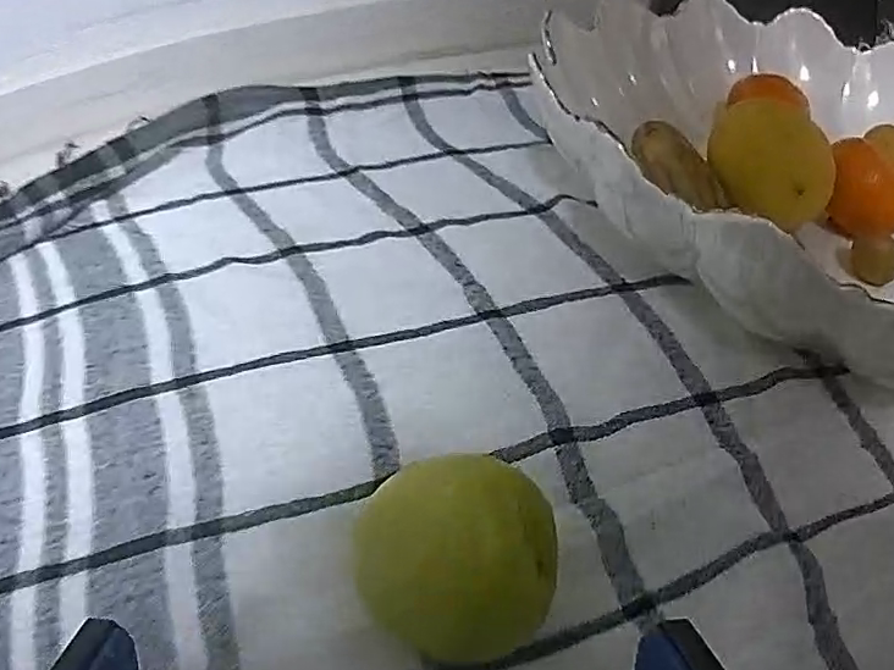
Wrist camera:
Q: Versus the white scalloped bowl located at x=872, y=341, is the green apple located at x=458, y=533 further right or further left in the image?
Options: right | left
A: left
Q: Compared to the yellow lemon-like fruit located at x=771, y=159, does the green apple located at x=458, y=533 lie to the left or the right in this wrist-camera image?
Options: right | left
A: left
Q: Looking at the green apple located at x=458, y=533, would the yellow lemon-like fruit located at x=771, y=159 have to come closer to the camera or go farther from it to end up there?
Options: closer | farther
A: closer
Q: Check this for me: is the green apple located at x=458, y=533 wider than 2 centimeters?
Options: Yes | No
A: Yes
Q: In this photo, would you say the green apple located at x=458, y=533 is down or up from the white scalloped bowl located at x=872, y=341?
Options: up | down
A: down
